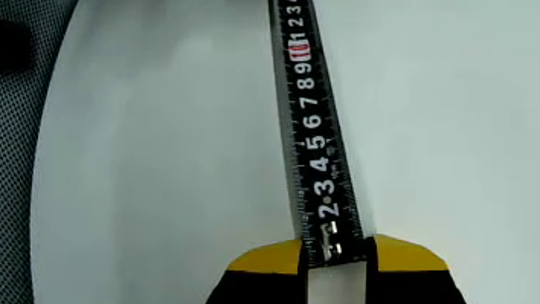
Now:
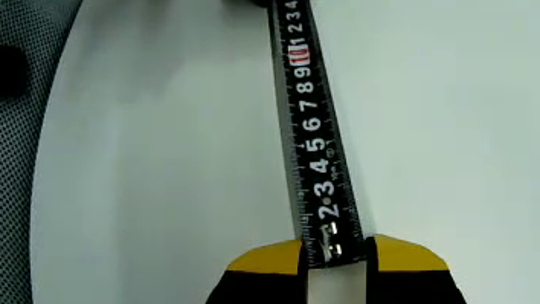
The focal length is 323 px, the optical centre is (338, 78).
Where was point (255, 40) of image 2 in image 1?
[254, 12]
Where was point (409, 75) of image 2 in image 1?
[403, 46]
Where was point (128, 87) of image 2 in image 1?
[131, 60]
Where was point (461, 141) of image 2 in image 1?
[452, 109]
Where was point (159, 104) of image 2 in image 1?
[161, 75]
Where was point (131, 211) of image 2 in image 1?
[132, 178]
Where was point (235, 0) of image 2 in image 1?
out of view
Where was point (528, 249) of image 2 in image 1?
[519, 216]
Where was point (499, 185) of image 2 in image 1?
[490, 152]
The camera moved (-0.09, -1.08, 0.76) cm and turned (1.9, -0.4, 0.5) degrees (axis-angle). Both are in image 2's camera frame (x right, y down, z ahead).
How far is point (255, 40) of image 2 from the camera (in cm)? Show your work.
Same point in image 1: (254, 12)
Lens distortion: small
Corrected for the turn = (254, 12) rotated by (-1.9, 0.4, -0.5) degrees = (256, 24)
Shift in y = 24 − 40 = -16 px
Pixels from centre = 24 − 78 = -54 px
Depth = (focal length × move down − pixels from centre × move ahead) ÷ shift = (323 × (-1.08) − (-54) × 0.76) ÷ (-16) = (-348.84 − (-41.04)) ÷ (-16) = -307.8 ÷ (-16) = 19.2 cm
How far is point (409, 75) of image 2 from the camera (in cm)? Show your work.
Same point in image 1: (403, 46)
Lens distortion: small
Corrected for the turn = (403, 46) rotated by (-1.9, 0.4, -0.5) degrees = (405, 56)
Shift in y = 56 − 75 = -19 px
Pixels from centre = 56 − 78 = -22 px
Depth = (focal length × move down − pixels from centre × move ahead) ÷ shift = (323 × (-1.08) − (-22) × 0.76) ÷ (-19) = (-348.84 − (-16.72)) ÷ (-19) = -332.12 ÷ (-19) = 17.5 cm
